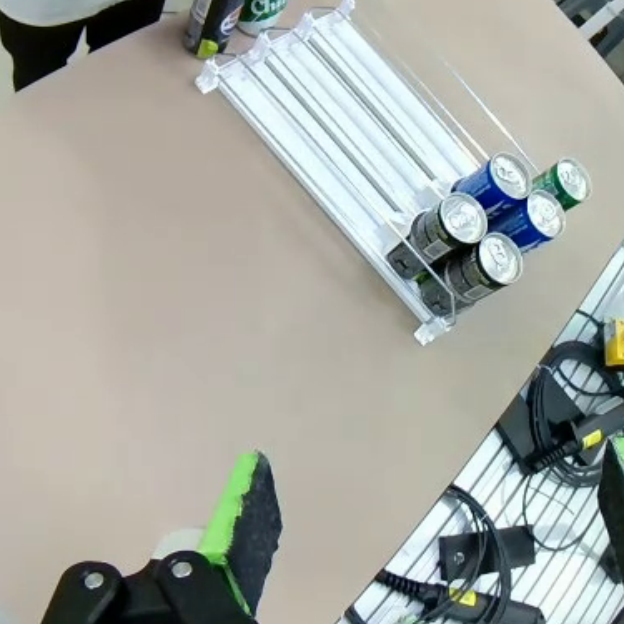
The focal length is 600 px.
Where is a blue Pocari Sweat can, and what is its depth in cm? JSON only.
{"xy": [500, 182], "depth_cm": 57.8}
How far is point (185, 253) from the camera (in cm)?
54.8
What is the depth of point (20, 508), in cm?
40.9
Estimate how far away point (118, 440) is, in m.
0.468
